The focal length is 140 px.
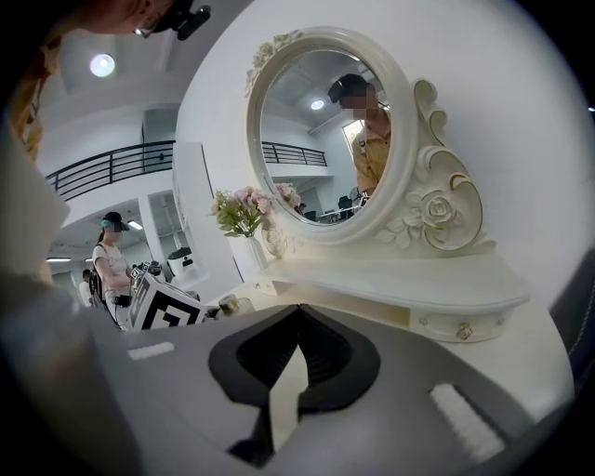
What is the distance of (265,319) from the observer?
81 millimetres

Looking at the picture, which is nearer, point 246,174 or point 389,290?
point 389,290

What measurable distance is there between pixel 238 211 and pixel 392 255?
1.552ft

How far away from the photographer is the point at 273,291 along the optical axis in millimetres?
450

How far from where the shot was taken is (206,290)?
0.923 meters

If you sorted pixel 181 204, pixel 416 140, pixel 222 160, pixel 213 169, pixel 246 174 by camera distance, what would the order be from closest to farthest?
pixel 416 140, pixel 246 174, pixel 222 160, pixel 213 169, pixel 181 204

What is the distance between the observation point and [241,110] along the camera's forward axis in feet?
1.482

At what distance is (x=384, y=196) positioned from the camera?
235 millimetres

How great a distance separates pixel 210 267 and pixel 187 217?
0.419 metres

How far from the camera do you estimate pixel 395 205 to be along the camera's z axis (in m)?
0.231

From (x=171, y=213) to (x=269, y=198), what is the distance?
3.847 m

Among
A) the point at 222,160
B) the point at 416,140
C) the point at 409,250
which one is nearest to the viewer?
the point at 416,140

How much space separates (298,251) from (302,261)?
4.0cm

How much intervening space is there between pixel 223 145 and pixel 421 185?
2.897 ft

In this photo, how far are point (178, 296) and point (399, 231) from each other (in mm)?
363

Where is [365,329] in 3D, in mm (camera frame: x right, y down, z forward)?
(37, 53, 66)

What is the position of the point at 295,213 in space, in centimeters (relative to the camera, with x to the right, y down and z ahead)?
(-1.4, -7.3, 46.4)

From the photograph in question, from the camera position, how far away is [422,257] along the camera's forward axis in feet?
0.727

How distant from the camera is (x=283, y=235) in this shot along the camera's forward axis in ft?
1.647

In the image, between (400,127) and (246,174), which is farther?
(246,174)

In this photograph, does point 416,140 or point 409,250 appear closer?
point 416,140

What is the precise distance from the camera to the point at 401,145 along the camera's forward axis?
184mm

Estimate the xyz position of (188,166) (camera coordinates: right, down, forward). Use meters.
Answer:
(-0.881, -0.542, 0.876)
